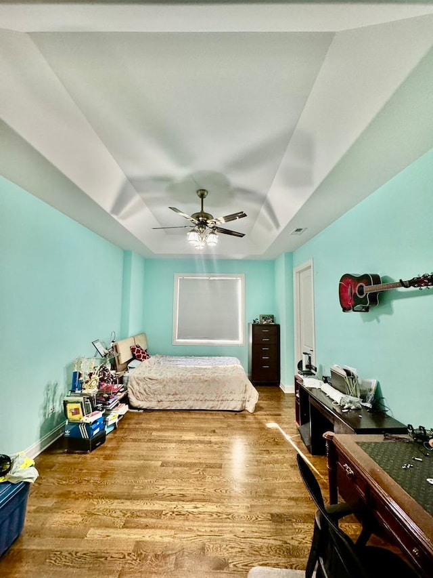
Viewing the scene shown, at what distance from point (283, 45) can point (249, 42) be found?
0.19 metres

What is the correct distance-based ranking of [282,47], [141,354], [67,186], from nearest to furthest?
[282,47], [67,186], [141,354]

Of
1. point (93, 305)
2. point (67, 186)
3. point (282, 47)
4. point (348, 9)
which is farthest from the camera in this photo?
point (93, 305)

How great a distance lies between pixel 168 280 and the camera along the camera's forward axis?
543 cm

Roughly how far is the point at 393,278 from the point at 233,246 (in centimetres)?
325

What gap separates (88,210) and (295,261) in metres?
3.46

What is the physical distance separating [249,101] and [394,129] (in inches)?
38.2

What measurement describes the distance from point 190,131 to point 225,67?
616mm

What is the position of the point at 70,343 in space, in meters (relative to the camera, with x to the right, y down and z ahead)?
(-1.86, 0.70, 3.02)

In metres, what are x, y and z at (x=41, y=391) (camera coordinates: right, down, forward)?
(-1.86, 1.09, 2.52)

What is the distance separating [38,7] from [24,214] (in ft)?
5.87

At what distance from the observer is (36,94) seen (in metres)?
1.55

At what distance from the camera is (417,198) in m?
1.77

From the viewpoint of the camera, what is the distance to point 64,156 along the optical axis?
1.96 m

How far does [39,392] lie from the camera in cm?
249

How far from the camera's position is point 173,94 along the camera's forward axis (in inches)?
65.1

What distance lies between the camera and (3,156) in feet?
5.92

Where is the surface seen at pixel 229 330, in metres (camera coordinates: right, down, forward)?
(0.30, 0.94, 5.36)

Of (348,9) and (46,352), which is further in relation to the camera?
(46,352)

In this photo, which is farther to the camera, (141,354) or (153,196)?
(141,354)

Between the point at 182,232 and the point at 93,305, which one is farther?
the point at 182,232

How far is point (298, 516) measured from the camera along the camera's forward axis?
1723 millimetres

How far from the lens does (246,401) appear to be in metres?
3.58
